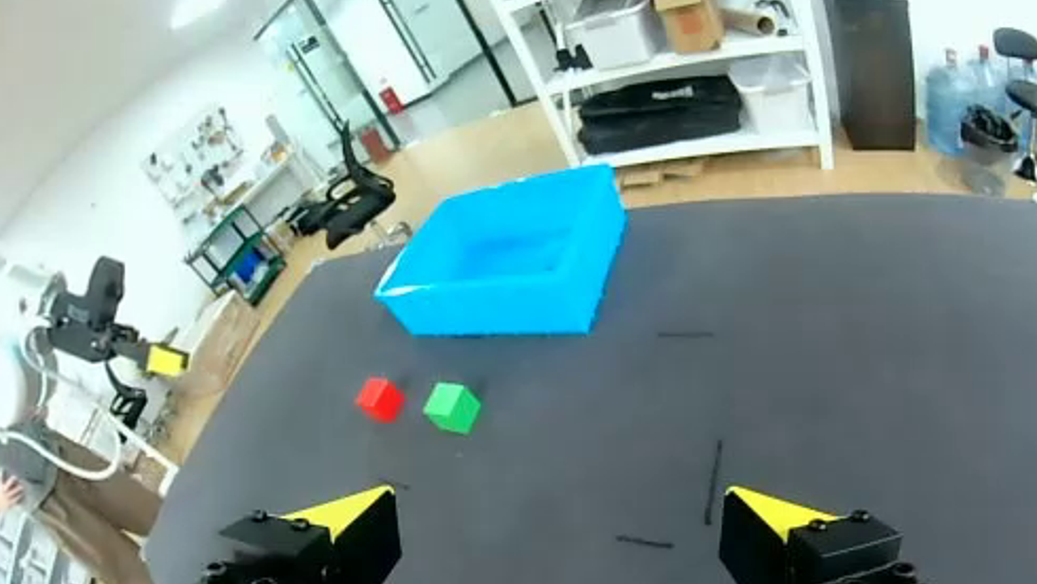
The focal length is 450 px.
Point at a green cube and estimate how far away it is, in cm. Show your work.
Pixel: (449, 407)
Endpoints: (428, 395), (478, 420)
Apparent size = √((478 − 428)² + (420 − 395)²) = 56 px
True size ≈ 4.7 cm
Distance from the camera = focal length × true size / apparent size = 450 × 4.7 / 56 = 37.8 cm
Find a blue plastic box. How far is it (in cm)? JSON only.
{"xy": [504, 252], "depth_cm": 51.7}
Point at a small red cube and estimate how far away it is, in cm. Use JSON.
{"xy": [377, 398], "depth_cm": 39.7}
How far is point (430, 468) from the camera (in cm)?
35.5
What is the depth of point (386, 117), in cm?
370.9
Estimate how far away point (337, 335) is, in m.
0.566
